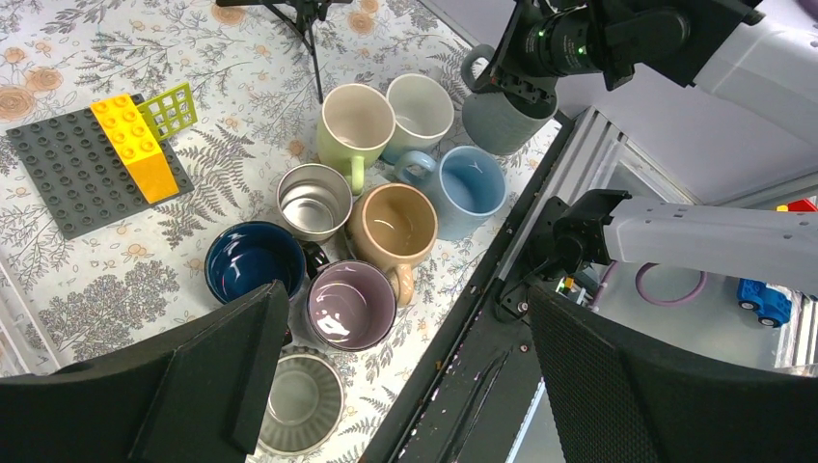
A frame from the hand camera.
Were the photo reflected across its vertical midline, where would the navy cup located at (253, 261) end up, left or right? Right
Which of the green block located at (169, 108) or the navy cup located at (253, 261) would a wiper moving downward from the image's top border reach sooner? The green block
